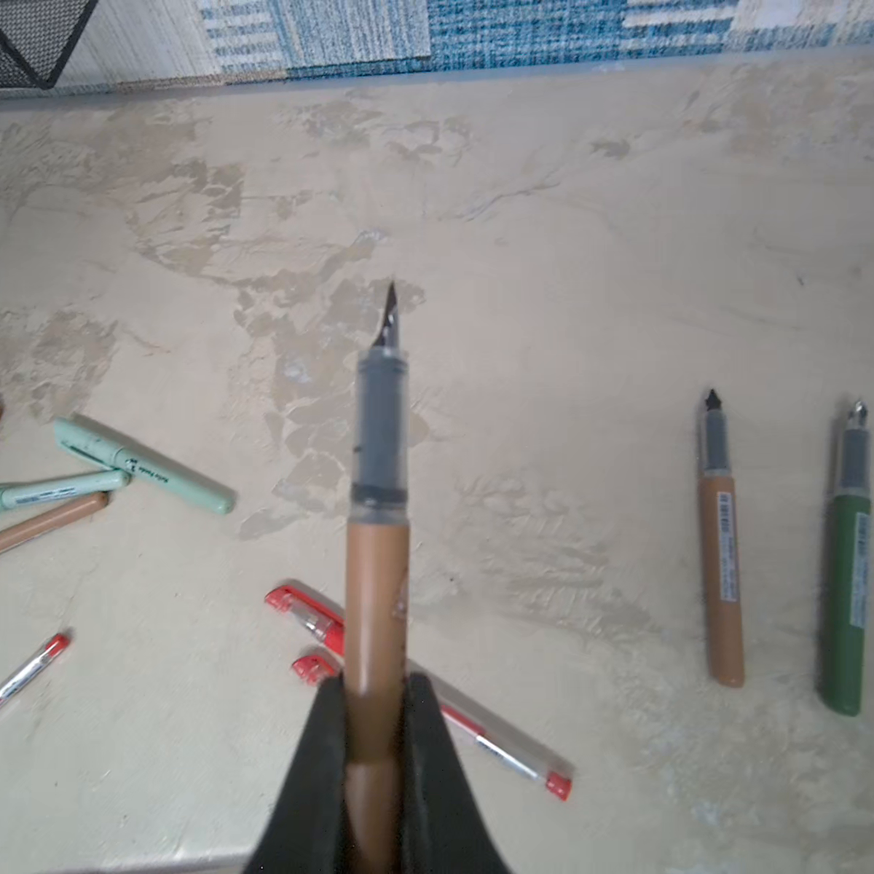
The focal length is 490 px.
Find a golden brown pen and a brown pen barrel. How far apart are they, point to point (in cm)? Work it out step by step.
Golden brown pen: pixel (373, 832), depth ≈ 7.6 cm
Brown pen barrel: pixel (373, 602), depth ≈ 8.2 cm
Difference across the image ≈ 3.1 cm
Depth difference = 8.2 - 7.6 = 0.6 cm
Straight-line distance = √(difference across the image² + depth difference²) = √(3.1² + 0.6²) = 3.2 cm
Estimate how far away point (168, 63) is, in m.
0.463
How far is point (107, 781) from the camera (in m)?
0.235
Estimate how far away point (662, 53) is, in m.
0.351
